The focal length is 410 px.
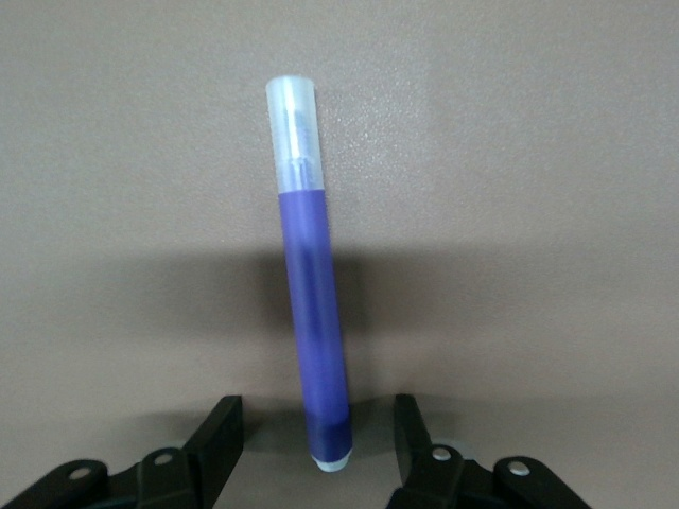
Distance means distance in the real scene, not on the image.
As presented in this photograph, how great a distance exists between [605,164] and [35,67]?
187 millimetres

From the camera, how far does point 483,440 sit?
149 mm

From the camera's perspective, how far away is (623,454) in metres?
0.150

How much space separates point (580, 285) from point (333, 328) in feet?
0.284

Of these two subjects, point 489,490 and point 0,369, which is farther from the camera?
point 0,369

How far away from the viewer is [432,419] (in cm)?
14.7

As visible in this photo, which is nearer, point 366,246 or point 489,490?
point 489,490

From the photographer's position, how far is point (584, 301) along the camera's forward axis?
0.466 ft

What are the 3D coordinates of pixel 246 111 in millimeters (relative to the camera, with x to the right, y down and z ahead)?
(-31, -47, 132)

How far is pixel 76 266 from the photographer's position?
0.452ft

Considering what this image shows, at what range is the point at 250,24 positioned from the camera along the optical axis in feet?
0.420

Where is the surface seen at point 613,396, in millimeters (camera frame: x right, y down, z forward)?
(98, 49, 147)

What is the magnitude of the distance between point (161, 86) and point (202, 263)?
2.29 inches

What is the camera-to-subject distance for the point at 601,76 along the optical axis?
13.2cm

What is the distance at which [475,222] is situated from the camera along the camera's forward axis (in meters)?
0.138

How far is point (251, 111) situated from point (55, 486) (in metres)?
0.115

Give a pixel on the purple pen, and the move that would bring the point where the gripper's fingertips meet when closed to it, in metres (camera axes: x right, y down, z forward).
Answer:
(311, 308), offset (0.000, -0.047, -0.035)
